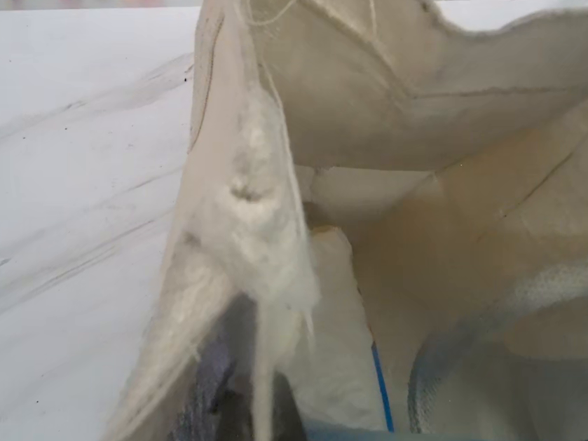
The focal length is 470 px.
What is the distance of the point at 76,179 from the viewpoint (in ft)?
1.23

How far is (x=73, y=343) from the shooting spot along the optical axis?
328 mm

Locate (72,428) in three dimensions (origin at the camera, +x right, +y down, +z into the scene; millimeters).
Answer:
(-139, 118, 309)

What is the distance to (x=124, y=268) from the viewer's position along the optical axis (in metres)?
0.35

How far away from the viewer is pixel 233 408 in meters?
0.09

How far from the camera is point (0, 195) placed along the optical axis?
36.2 cm

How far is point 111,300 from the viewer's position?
34.2cm

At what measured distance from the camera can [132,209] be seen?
0.37 m

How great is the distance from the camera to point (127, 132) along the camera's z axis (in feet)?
1.31

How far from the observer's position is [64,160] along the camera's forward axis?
0.38m

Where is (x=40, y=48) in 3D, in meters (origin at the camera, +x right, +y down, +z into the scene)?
(-0.248, -0.156, 0.424)

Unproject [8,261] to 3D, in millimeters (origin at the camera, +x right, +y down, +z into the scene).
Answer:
(-210, 27, 342)

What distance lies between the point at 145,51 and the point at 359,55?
0.33 meters
